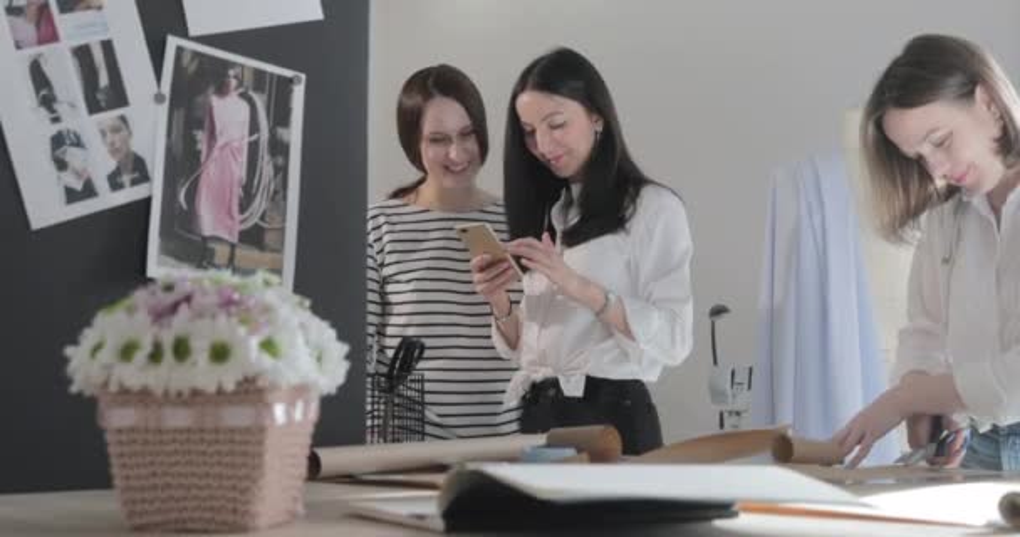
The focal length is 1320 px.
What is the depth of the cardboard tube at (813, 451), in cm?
120.3
